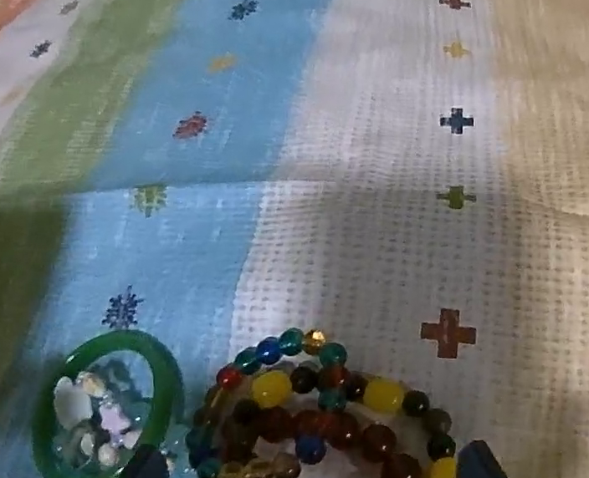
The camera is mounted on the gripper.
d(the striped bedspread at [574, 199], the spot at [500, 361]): 8cm
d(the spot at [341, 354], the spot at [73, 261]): 15cm
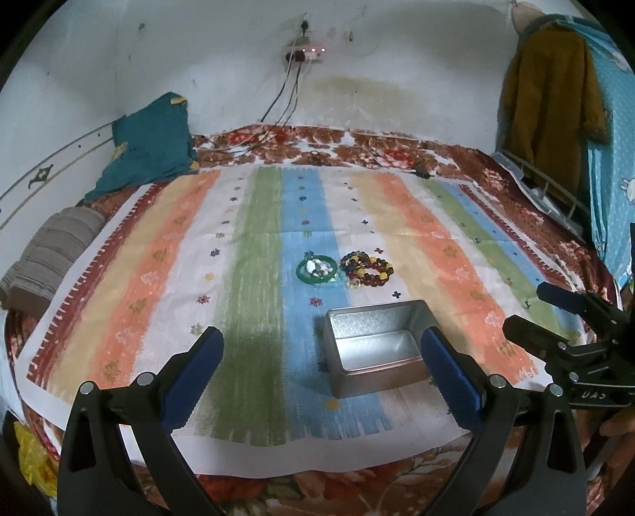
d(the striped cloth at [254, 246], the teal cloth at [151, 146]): 72cm
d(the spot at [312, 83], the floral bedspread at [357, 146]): 37cm
